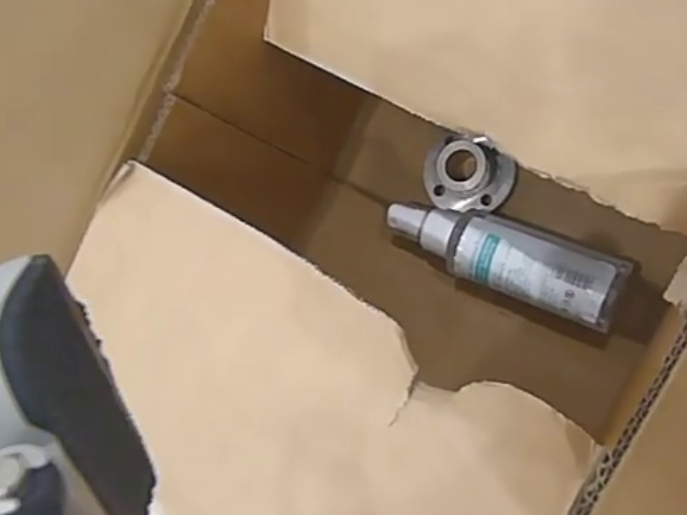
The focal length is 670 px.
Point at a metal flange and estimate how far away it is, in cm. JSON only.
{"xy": [461, 169], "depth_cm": 40.4}
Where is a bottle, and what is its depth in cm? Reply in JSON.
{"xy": [514, 268], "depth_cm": 35.6}
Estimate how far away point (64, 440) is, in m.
0.09
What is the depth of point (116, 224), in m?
0.29
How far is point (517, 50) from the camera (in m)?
0.26
